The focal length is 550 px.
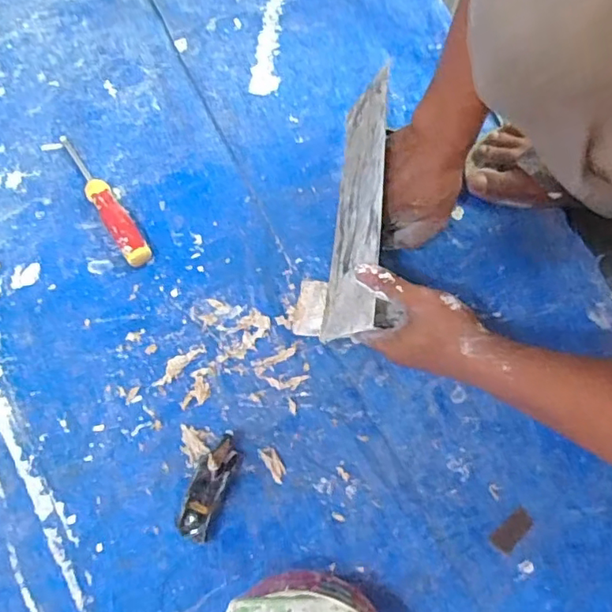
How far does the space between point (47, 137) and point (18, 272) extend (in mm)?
162

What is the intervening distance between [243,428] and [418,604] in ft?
0.786

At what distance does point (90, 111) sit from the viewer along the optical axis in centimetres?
64.0

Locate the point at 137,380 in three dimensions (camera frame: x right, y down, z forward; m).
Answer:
(-0.177, 0.078, 0.587)

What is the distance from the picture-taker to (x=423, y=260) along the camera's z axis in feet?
1.926

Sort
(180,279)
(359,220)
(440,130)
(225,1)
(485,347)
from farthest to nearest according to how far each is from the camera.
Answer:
(225,1) → (180,279) → (359,220) → (440,130) → (485,347)

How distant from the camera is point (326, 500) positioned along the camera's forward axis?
550 mm

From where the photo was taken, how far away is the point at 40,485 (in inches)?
22.17

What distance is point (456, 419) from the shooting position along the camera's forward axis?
56.3 cm

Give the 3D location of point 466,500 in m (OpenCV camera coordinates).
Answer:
(0.159, 0.193, 0.545)

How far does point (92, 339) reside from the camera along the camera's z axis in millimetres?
592

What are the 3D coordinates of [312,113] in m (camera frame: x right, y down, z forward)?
(0.007, -0.221, 0.638)

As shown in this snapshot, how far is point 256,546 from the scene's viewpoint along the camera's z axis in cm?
54.3

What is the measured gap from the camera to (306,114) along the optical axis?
63.8cm

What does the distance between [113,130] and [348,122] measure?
0.268m

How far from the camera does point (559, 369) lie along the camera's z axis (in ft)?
1.283

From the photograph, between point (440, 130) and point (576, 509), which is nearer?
point (440, 130)

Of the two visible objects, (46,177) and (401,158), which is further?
(46,177)

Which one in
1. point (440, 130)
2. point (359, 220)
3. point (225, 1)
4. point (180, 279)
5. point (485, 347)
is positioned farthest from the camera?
point (225, 1)

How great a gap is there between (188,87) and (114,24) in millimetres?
118

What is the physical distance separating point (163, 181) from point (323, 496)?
1.246 ft

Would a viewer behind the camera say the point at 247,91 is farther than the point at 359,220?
Yes

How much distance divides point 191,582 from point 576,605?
36.8 centimetres
